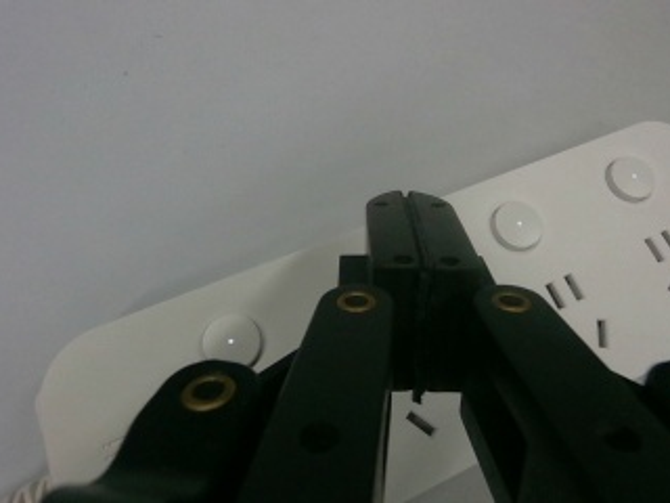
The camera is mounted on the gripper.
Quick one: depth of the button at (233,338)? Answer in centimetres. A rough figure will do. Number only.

12

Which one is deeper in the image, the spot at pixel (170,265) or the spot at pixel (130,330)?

spot at pixel (170,265)

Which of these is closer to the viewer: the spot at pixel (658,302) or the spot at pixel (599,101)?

spot at pixel (658,302)

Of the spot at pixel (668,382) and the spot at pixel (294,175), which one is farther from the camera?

spot at pixel (294,175)

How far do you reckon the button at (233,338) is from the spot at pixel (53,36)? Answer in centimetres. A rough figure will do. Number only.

15

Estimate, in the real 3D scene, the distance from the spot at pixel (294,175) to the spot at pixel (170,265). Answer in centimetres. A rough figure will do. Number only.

5

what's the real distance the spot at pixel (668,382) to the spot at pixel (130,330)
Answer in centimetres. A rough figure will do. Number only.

11

